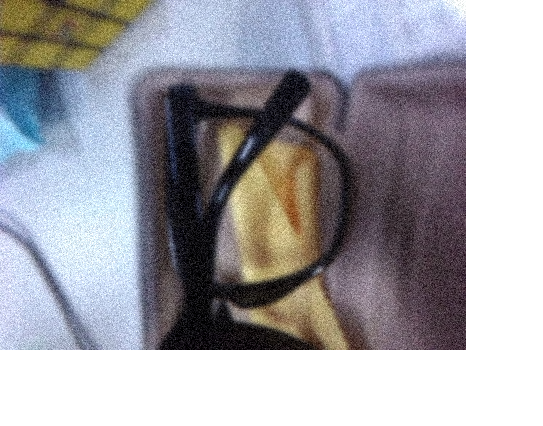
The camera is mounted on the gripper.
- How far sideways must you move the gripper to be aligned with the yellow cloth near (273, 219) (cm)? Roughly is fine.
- 2 centimetres right
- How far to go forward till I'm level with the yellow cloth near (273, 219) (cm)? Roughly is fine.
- 2 centimetres
